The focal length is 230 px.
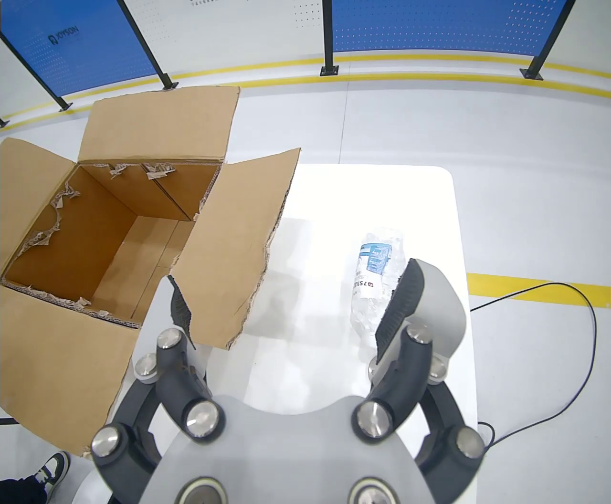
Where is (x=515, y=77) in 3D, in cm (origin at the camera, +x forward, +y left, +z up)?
(155.3, -159.0, 130.7)

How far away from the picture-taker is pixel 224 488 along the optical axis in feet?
0.149

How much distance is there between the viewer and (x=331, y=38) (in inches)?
64.17

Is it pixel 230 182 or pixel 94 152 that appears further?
pixel 94 152

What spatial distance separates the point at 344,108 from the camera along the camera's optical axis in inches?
62.96

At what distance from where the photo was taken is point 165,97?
364 millimetres

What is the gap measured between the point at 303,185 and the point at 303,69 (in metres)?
1.931

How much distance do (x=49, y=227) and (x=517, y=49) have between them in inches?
107.30

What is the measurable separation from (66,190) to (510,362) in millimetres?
1313

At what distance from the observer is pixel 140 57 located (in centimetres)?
190.3

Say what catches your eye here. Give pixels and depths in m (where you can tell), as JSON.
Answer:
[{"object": "white table", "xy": [430, 200], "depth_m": 0.438}, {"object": "clear plastic bottle", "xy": [377, 268]}]

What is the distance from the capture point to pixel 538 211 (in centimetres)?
105.4

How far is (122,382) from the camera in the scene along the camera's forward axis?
8.19 inches

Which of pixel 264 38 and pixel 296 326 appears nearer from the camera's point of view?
pixel 296 326

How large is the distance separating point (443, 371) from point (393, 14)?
2251mm

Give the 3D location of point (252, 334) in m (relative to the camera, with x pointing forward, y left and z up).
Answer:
(0.370, 0.081, -0.134)

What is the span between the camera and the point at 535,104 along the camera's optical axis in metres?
1.407

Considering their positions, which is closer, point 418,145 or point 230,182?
point 230,182
